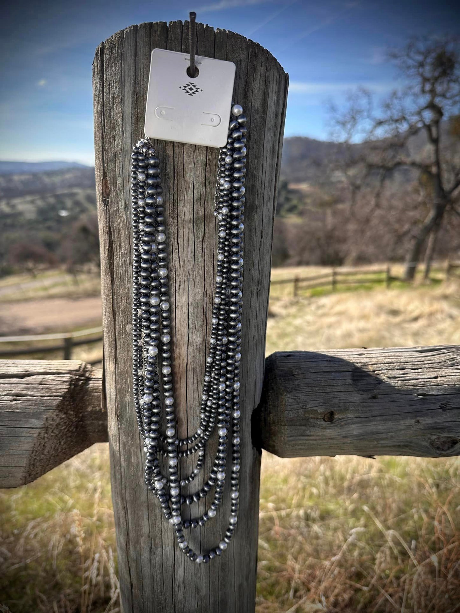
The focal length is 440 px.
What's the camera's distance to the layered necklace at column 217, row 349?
35.0 centimeters.
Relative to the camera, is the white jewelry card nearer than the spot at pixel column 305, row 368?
Yes.
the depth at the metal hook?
28.9 centimeters.
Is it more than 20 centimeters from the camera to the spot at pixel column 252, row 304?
Yes.
